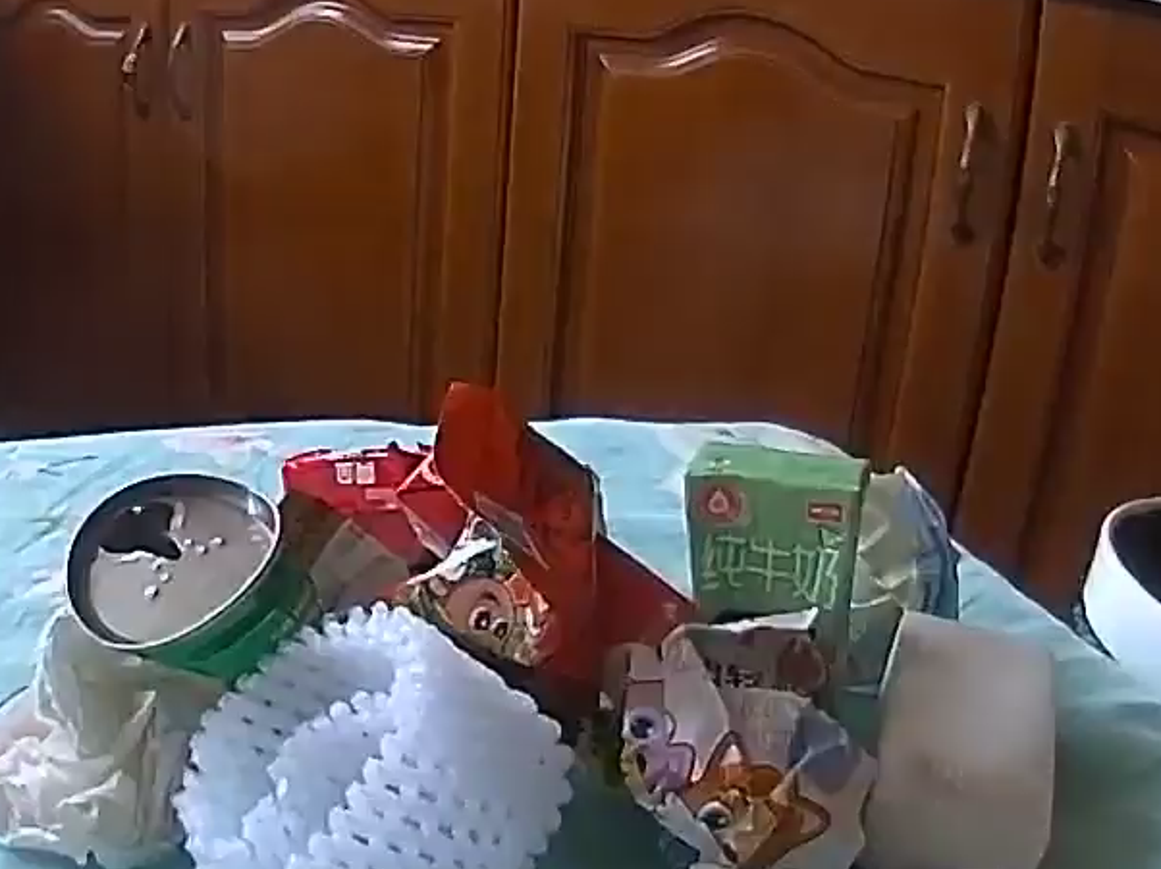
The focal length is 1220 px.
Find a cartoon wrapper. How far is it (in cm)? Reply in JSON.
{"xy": [745, 769], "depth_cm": 29.1}
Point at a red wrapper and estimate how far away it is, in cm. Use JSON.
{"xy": [521, 519], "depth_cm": 31.7}
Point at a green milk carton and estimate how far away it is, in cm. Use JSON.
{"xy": [772, 528], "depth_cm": 34.7}
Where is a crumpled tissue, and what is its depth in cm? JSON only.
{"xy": [72, 769], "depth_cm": 30.5}
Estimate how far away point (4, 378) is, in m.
1.633
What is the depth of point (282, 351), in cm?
132.0
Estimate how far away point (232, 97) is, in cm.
123.6
